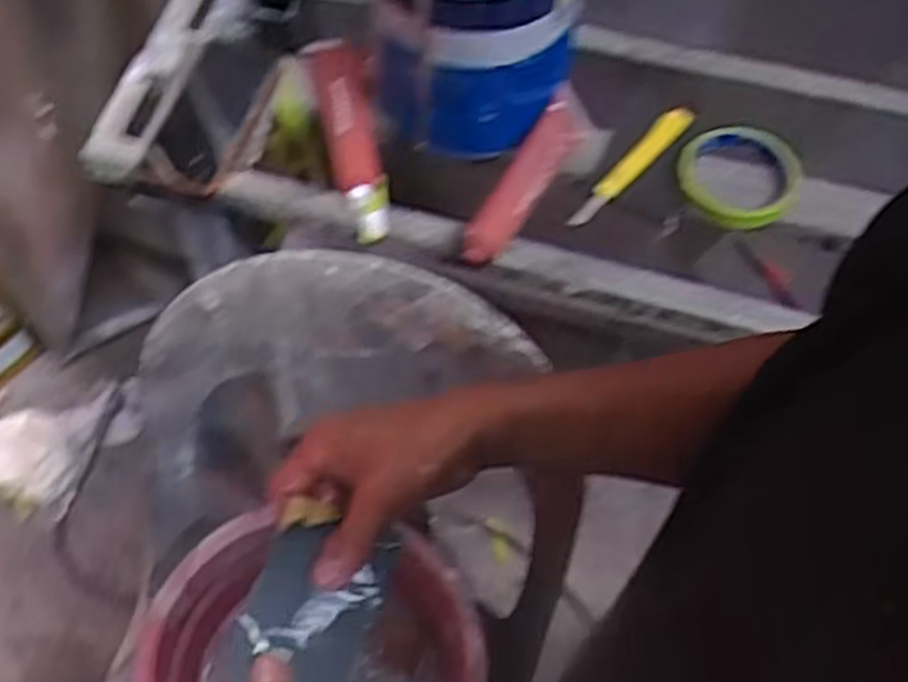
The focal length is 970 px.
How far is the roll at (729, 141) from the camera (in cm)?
79.2
